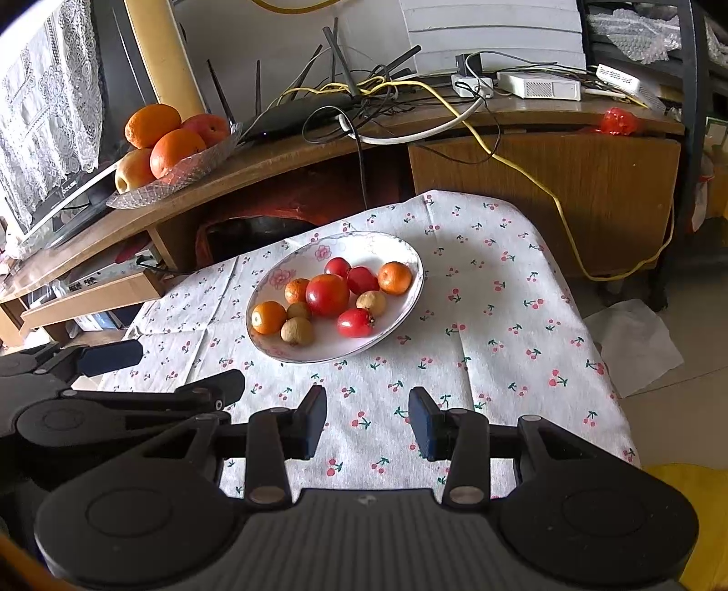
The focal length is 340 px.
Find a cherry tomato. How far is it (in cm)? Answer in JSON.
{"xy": [355, 323], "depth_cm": 29.3}
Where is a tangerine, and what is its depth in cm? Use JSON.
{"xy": [269, 317], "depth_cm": 30.6}
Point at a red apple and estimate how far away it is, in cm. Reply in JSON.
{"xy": [213, 128], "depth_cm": 41.9}
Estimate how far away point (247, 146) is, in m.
0.48
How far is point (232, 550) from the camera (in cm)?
4.0
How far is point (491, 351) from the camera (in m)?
0.27
